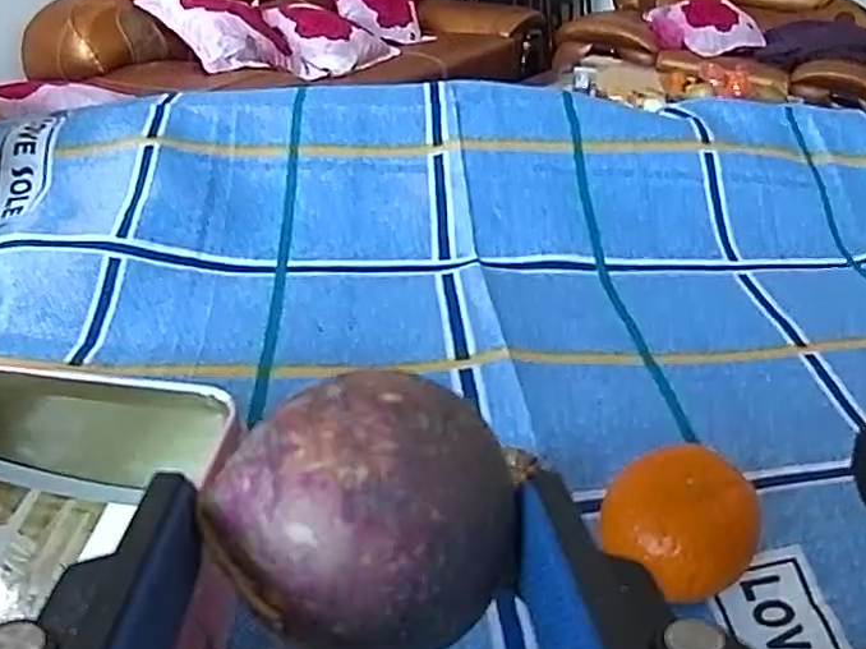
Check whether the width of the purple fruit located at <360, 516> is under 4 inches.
Yep.
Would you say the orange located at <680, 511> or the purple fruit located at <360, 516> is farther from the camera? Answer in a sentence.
In terms of distance to the camera, between the orange located at <680, 511> and the purple fruit located at <360, 516> the larger belongs to the orange.
